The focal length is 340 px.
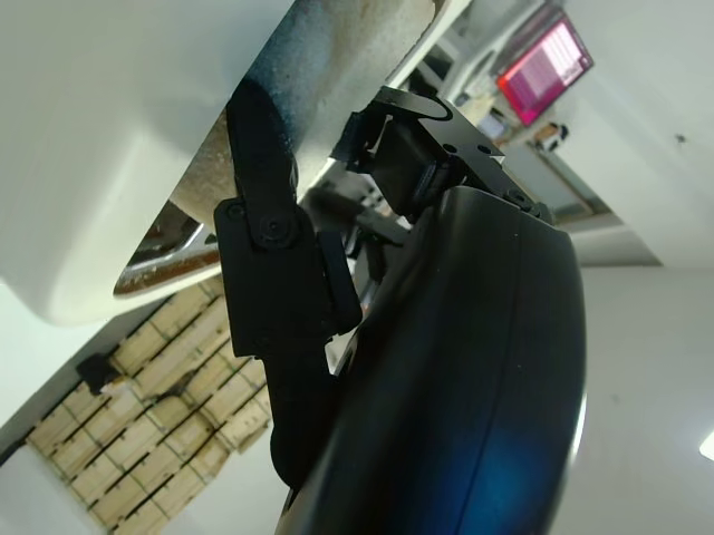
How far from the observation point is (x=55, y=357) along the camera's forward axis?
53.1 cm

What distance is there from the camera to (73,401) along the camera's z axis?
2.64 m

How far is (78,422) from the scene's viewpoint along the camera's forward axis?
2.61 m

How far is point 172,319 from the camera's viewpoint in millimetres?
2739

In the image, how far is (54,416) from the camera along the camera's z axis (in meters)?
2.62

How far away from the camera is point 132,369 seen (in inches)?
106.02

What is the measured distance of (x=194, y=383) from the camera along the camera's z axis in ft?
9.15
